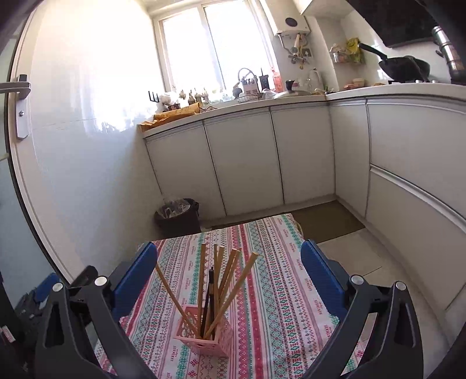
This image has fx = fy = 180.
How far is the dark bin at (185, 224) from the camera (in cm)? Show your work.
Physical size ≈ 26.1 cm
Opposite edges: (155, 222), (198, 214)
Size in the image = √((198 - 155)² + (222 - 214)²) = 44 px
Distance from the camera = focal length × physical size / size in the image = 180 × 26.1 / 44 = 106.8 cm
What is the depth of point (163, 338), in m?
0.286
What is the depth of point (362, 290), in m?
0.055
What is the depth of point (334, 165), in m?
1.079
